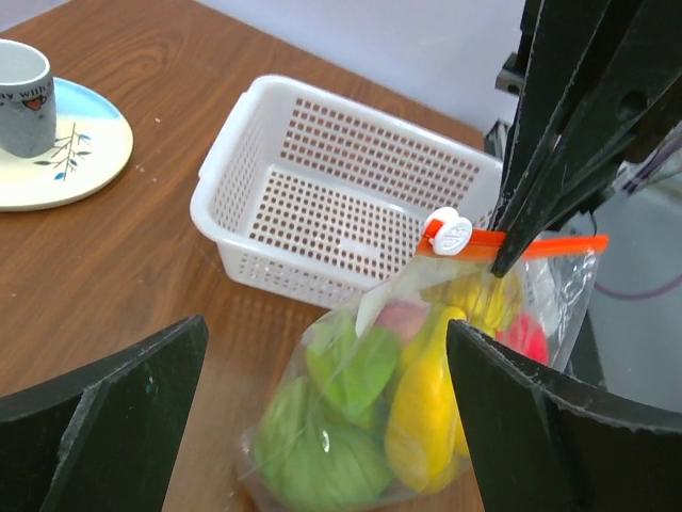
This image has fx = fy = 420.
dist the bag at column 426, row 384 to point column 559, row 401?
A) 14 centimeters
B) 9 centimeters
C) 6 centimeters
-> A
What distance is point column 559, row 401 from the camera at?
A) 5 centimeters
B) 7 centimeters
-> B
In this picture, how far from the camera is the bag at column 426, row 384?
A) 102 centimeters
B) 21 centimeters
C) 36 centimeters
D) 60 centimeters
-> B
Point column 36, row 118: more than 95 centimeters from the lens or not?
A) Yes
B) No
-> B
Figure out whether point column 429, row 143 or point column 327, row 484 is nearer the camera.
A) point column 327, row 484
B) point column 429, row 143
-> A
